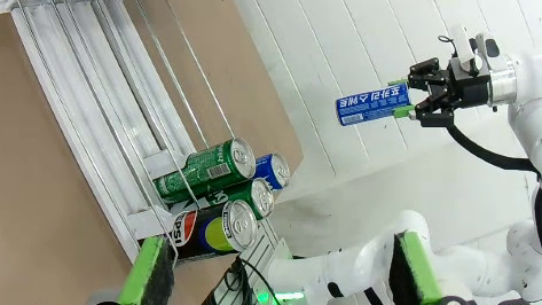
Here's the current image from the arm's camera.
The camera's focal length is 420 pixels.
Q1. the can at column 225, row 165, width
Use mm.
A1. roughly 49 millimeters

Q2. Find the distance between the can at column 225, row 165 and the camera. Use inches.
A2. roughly 18.6 inches

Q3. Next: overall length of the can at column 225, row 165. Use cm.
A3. roughly 13.2 centimeters

